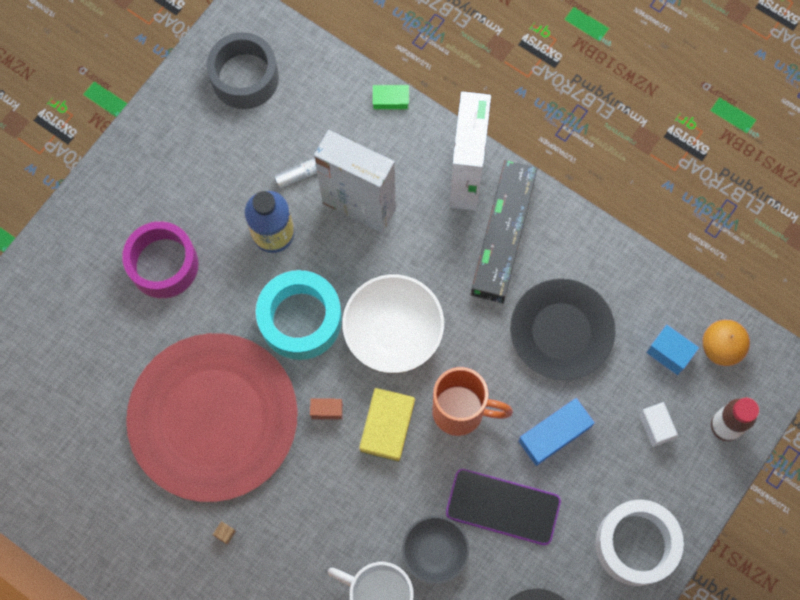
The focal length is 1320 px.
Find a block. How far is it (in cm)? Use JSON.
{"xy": [326, 409], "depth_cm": 175.9}
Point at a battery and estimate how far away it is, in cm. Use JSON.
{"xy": [295, 173], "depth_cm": 186.1}
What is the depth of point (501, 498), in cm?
174.5
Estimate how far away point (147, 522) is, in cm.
174.8
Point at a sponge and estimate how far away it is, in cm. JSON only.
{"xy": [387, 425], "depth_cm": 175.4}
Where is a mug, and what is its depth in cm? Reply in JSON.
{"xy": [463, 402], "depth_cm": 178.6}
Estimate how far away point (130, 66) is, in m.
2.594
